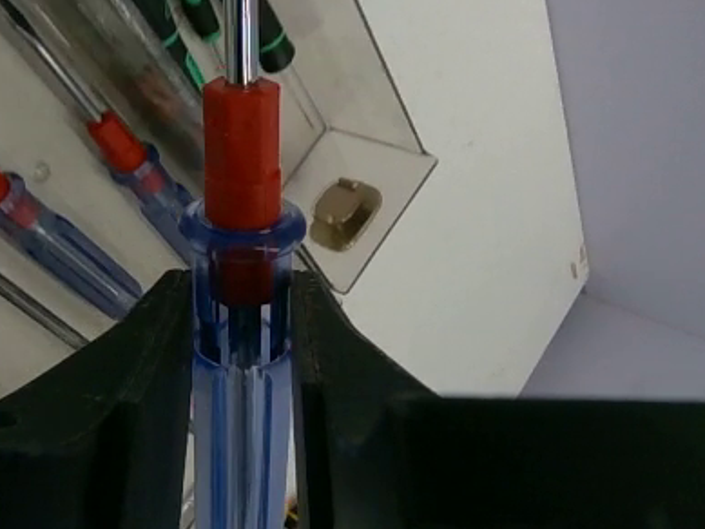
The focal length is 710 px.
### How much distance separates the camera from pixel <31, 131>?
23.3cm.

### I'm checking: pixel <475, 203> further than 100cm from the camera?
No.

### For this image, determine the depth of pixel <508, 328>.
65.1cm.

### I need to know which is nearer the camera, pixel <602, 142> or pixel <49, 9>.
Pixel <49, 9>.

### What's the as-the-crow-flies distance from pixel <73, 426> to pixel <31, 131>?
19.5cm.

